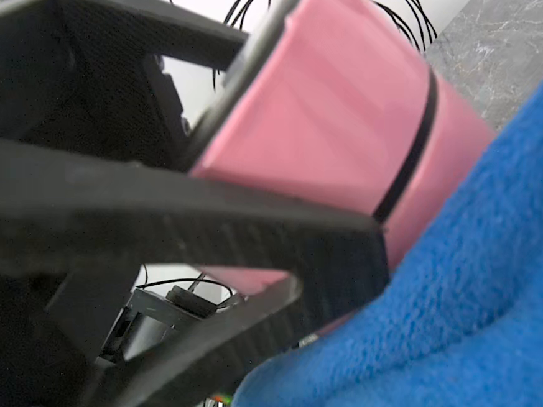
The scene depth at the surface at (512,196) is 57 millimetres.
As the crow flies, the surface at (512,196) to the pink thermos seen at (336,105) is 30 millimetres.
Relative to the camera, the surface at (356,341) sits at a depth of 75 millimetres.
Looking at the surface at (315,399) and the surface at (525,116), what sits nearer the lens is the surface at (525,116).
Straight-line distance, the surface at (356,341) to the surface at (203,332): 27 millimetres.
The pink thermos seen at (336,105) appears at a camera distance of 65 millimetres.
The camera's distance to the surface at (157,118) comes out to 137 millimetres.
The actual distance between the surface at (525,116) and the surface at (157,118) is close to 105 millimetres.
